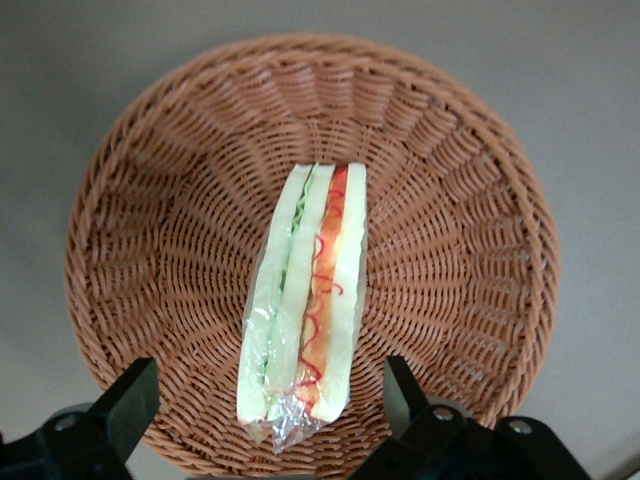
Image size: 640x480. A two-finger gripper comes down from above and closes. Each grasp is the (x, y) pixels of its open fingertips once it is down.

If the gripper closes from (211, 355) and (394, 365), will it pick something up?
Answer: Yes

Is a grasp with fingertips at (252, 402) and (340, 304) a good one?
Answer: No

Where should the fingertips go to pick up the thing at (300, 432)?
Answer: [[225, 308], [376, 357]]

